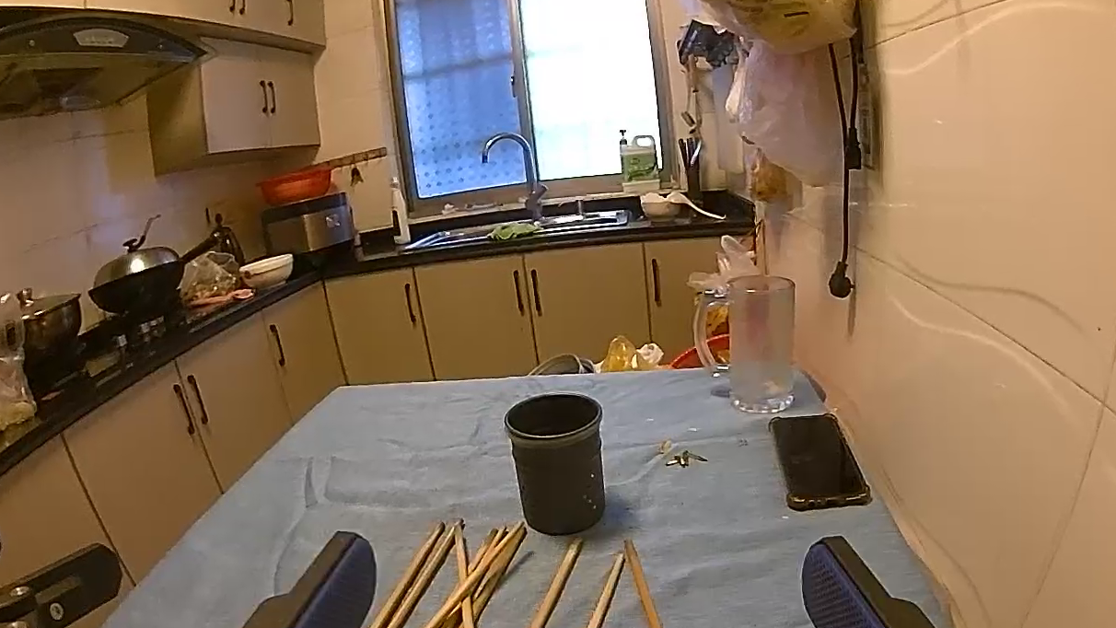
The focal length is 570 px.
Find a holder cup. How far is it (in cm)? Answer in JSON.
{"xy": [555, 463], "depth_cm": 44.9}
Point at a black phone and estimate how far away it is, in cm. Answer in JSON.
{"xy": [818, 461], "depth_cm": 52.2}
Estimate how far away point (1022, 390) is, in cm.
38.0
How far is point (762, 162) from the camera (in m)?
1.18
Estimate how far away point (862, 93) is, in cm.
63.1
